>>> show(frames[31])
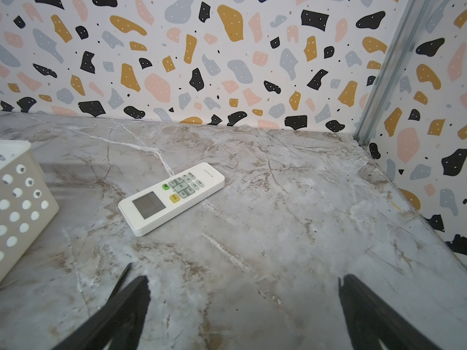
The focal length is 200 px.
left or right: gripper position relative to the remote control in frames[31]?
Right
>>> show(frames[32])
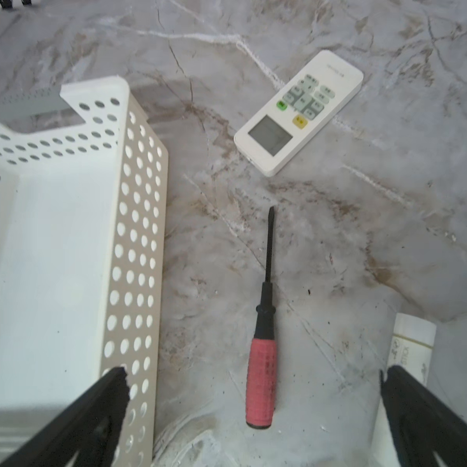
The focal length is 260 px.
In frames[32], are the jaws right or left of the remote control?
Left
